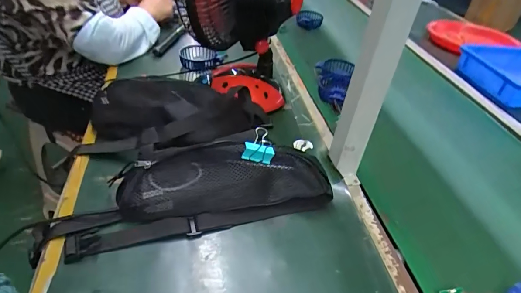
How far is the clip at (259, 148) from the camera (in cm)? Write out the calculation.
Opposite edges: (259, 127), (259, 162)
True size ≈ 5.0 cm
Size in the image = 162 − 127 = 35 px
Focal length ≈ 340 px
Depth = focal length × true size ÷ size in the image = 340 × 5.0 ÷ 35 = 48.6 cm
